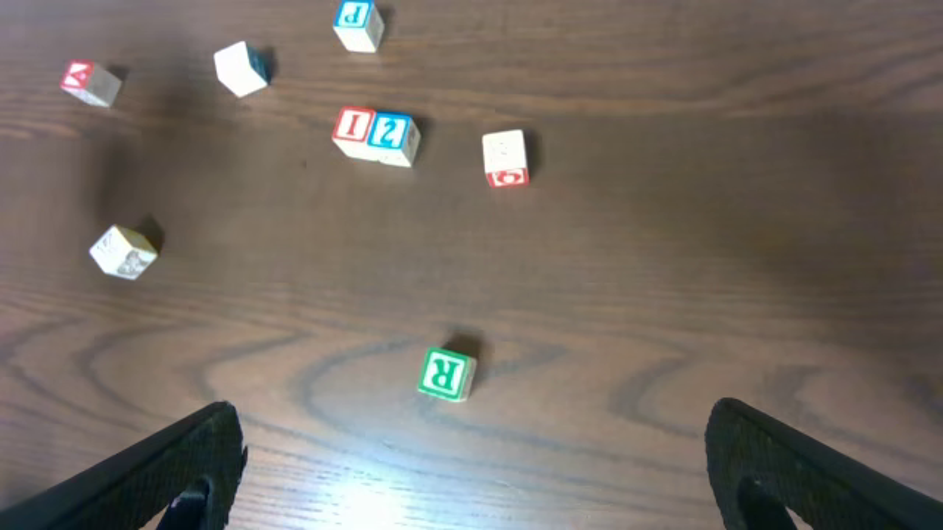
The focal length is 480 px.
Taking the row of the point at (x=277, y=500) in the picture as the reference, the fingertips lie above it.
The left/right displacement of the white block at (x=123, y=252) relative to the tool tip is 28.5 cm left.
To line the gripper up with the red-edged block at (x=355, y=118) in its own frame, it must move 1.9 cm up.
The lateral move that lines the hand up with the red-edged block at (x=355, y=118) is 9.0 cm left.
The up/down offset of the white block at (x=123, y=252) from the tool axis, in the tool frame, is 8.3 cm down.
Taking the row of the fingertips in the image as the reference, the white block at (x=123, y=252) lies above it.
